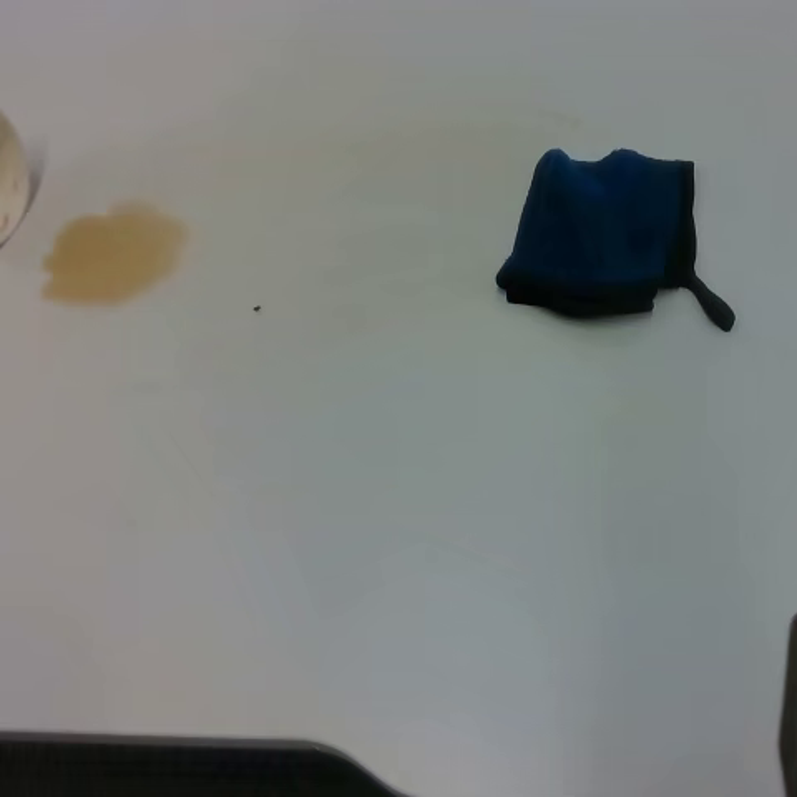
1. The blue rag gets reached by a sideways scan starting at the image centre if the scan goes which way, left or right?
right
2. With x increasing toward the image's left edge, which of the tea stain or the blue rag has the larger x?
the tea stain
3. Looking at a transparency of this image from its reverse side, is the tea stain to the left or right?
right
